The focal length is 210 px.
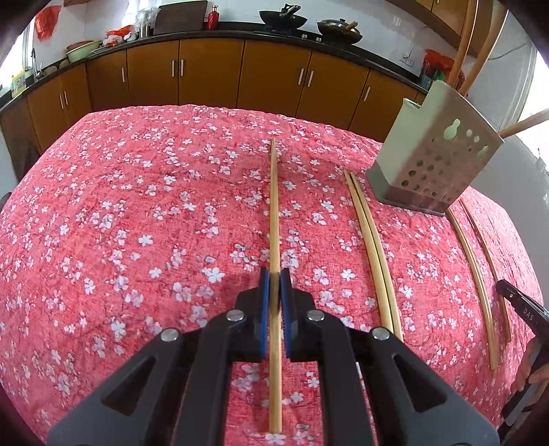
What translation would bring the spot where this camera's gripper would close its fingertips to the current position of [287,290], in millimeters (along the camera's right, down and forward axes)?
(7, -3, -33)

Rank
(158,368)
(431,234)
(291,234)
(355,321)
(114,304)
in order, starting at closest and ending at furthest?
(158,368), (114,304), (355,321), (291,234), (431,234)

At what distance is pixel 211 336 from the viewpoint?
65 millimetres

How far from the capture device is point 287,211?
171 mm

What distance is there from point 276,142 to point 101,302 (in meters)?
0.234

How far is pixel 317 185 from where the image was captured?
0.201m

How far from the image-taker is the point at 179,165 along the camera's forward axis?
7.20 inches

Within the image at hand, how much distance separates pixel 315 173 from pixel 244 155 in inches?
3.01

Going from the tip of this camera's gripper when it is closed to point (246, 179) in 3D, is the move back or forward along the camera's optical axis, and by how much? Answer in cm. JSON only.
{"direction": "forward", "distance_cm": 5.6}

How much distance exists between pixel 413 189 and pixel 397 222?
44mm

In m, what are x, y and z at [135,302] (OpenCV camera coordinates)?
(-0.084, 0.047, 0.101)

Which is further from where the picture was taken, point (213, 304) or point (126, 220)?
point (126, 220)

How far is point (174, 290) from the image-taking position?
11.3 centimetres

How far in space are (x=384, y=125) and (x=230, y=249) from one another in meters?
1.561

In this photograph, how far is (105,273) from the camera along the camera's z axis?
106 millimetres

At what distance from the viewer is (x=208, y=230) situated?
145 mm

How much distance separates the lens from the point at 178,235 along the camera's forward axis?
0.137 m

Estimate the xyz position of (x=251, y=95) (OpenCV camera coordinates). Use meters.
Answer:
(-0.134, -0.780, 1.111)

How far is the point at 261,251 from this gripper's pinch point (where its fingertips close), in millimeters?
22

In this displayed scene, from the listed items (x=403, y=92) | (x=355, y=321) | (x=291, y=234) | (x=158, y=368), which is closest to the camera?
(x=158, y=368)

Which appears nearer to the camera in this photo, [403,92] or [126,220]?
[126,220]

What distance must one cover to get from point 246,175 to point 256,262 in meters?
0.089

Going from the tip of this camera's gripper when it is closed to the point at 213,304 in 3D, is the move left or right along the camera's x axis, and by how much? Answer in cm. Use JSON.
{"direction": "left", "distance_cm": 3.5}

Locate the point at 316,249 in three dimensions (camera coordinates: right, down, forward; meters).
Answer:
(0.032, 0.019, 0.152)

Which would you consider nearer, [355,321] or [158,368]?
[158,368]

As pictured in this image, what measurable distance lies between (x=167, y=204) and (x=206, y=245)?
0.052 meters

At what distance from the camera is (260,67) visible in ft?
3.155
